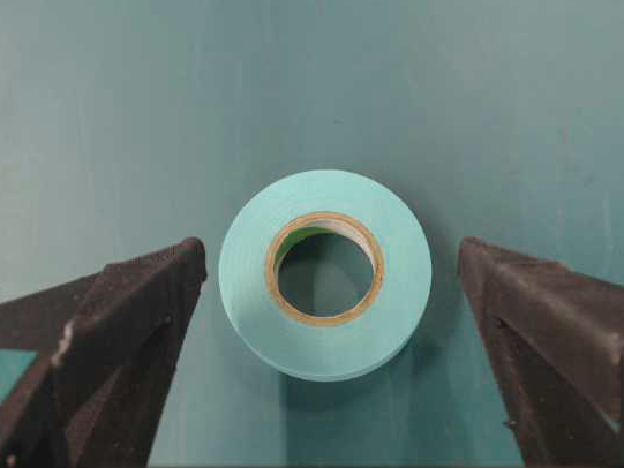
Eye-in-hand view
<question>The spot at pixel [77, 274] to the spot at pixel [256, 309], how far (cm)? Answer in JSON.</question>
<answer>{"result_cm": 5.3}</answer>
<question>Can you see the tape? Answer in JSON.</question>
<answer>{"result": true}</answer>
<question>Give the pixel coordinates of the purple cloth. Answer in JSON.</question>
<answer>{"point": null}</answer>
